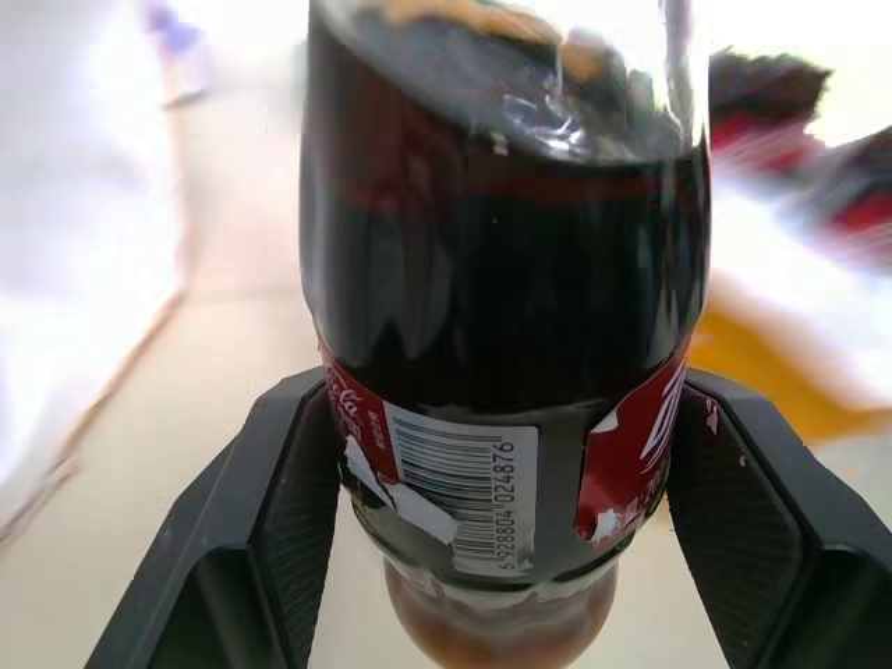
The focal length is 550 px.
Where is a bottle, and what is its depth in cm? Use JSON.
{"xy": [562, 351], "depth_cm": 5.5}
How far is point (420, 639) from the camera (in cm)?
9.2
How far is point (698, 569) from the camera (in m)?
0.08
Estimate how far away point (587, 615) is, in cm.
8.8
